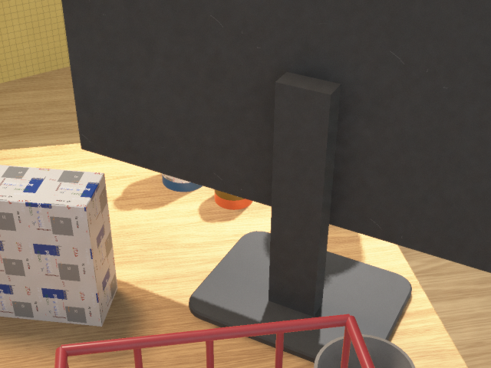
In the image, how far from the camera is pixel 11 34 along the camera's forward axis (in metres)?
3.251

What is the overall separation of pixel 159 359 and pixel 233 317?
9.3cm

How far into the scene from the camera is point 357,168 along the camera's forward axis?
0.727 meters

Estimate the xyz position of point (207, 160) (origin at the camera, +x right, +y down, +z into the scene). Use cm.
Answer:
(-4.1, -2.5, 81.5)

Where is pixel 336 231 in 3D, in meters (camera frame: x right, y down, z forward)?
(0.117, 0.061, 0.965)

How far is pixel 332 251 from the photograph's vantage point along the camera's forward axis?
93.0 centimetres

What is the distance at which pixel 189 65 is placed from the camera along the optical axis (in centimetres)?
76.2

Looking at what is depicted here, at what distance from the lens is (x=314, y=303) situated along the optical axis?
808 mm

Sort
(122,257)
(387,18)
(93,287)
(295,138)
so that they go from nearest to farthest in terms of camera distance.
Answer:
1. (387,18)
2. (295,138)
3. (93,287)
4. (122,257)

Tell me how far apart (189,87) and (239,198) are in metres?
0.254

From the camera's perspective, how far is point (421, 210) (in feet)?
2.352

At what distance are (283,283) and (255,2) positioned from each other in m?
0.304

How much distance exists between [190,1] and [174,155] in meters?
0.184

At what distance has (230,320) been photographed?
2.670ft

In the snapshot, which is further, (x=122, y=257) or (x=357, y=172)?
(x=122, y=257)

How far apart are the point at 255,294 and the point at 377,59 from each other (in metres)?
0.319

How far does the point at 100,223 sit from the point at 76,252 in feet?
0.135

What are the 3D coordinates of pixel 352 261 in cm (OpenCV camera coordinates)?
(12.8, 9.3, 89.9)

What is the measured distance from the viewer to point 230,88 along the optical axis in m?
0.752

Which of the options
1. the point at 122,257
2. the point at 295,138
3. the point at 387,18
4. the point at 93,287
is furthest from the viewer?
the point at 122,257

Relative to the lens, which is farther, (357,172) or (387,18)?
(357,172)

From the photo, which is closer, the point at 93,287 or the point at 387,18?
the point at 387,18

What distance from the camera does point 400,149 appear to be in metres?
0.695
